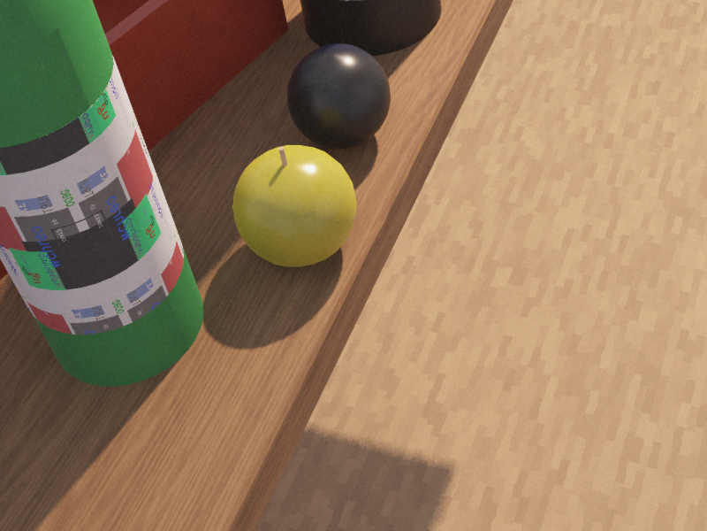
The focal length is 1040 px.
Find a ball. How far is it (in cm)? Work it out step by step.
Pixel: (338, 96)
Edge pixels: (338, 44), (338, 149)
Apparent span = 149 - 44 = 105 px
True span: about 5.5 cm
Distance = focal length * true span / apparent span = 1040 * 5.5 / 105 = 54.5 cm
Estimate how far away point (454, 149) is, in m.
1.58
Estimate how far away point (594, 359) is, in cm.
129.0
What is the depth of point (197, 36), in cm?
60.0
